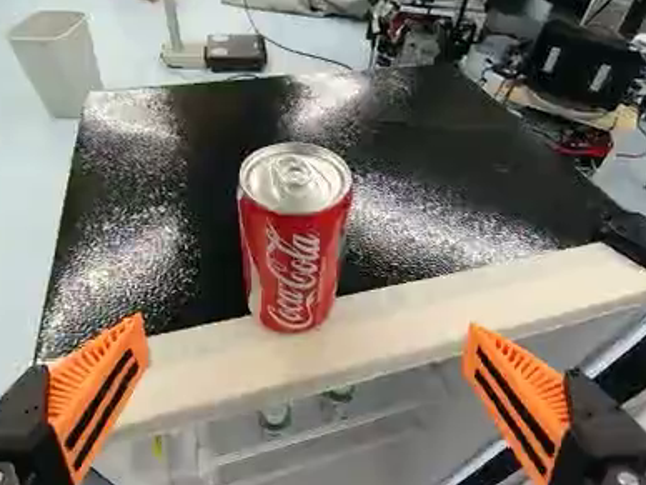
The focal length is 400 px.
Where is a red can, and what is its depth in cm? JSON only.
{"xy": [297, 185], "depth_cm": 18.9}
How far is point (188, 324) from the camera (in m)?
0.257
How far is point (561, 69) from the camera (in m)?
1.341
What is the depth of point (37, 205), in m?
1.436
